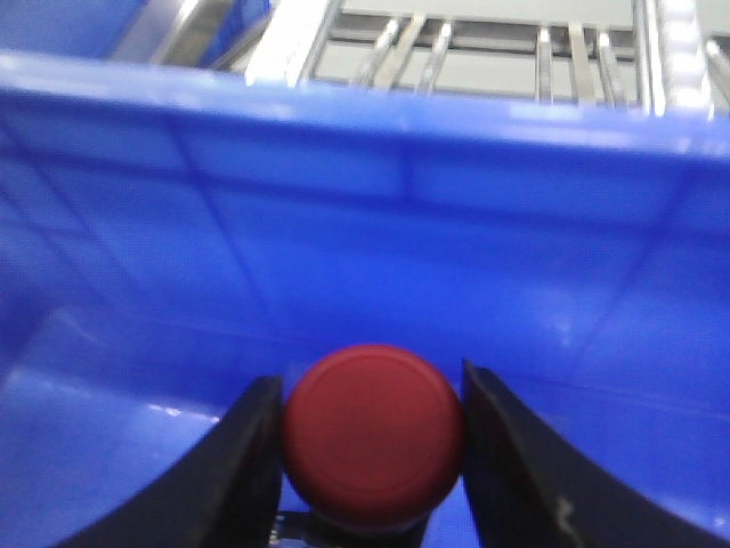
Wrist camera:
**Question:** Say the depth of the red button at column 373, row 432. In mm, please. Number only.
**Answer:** 105

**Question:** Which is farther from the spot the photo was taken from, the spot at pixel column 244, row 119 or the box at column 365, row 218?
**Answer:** box at column 365, row 218

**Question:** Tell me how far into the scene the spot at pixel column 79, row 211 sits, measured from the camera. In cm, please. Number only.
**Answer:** 20.3

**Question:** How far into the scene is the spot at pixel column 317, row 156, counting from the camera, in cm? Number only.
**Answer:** 14.9

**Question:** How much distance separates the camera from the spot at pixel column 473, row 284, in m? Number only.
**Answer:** 0.184

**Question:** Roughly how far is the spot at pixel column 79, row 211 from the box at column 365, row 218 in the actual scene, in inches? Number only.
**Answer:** 4.3

